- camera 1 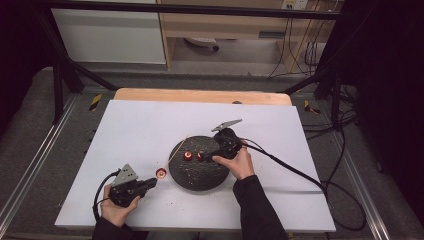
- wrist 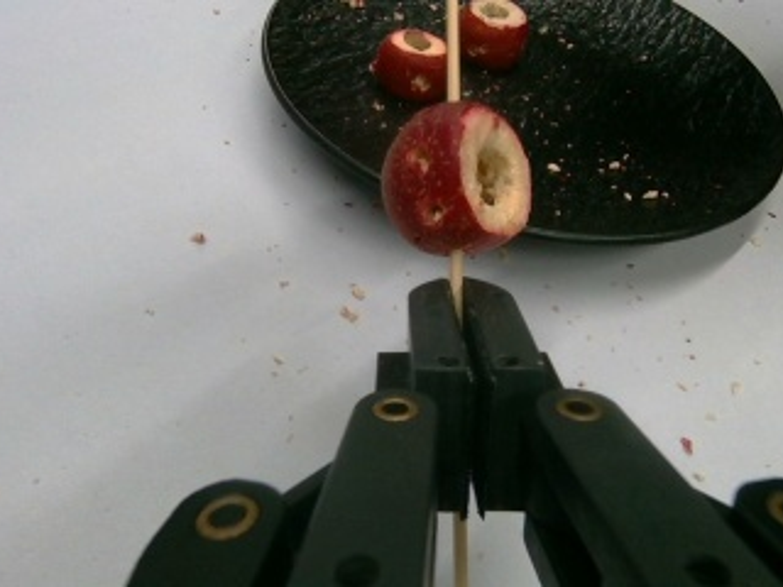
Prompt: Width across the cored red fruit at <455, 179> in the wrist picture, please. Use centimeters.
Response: 2.4 cm

